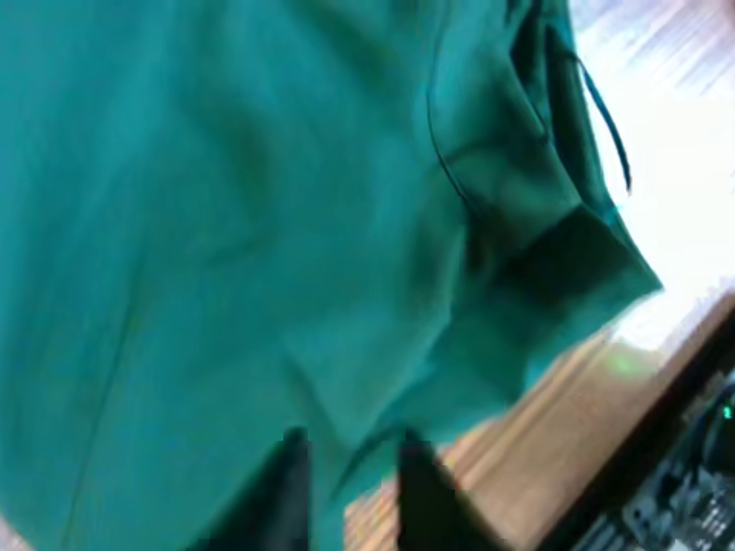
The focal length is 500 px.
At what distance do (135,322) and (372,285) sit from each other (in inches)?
3.65

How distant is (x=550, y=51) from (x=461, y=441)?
7.85 inches

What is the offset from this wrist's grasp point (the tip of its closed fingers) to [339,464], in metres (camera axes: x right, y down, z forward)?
(-0.010, 0.048, 0.120)

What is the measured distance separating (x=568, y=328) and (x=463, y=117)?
0.316 feet

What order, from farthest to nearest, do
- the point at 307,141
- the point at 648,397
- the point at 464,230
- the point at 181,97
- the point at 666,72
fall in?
the point at 648,397
the point at 666,72
the point at 464,230
the point at 307,141
the point at 181,97

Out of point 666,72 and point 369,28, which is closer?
point 369,28

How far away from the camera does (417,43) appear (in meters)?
0.181

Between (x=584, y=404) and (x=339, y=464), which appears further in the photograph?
(x=584, y=404)

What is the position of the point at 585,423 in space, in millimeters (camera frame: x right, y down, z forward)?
(142, 96, 325)

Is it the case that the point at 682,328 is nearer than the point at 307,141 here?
No

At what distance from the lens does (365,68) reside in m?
0.183

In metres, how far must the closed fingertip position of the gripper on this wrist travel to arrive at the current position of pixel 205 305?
0.115

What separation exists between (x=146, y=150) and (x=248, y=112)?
37 mm

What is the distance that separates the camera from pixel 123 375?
17.8 cm

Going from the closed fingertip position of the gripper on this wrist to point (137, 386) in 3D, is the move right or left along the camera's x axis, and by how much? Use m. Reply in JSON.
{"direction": "left", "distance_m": 0.082}

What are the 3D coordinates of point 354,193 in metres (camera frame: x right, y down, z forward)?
(-0.005, -0.033, 0.199)

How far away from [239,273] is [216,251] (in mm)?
12

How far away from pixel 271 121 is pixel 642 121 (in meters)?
0.210

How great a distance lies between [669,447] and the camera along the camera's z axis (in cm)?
32.6

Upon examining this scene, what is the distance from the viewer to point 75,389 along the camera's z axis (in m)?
0.172

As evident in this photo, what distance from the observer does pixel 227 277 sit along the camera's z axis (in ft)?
0.624

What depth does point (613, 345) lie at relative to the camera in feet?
1.033

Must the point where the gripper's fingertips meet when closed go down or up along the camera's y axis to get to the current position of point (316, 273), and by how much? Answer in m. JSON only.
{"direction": "up", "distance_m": 0.035}

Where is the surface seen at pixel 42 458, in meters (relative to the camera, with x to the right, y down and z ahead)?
(-0.115, 0.065, 0.171)

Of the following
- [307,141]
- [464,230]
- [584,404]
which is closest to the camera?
[307,141]

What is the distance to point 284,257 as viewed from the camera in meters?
0.197

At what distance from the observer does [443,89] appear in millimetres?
193
